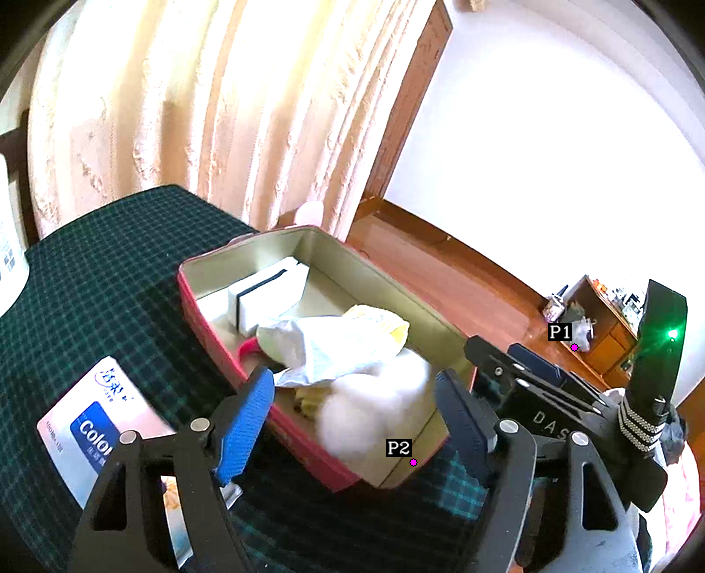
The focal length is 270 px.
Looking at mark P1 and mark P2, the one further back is mark P1.
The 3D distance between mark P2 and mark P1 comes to 259.8 cm.
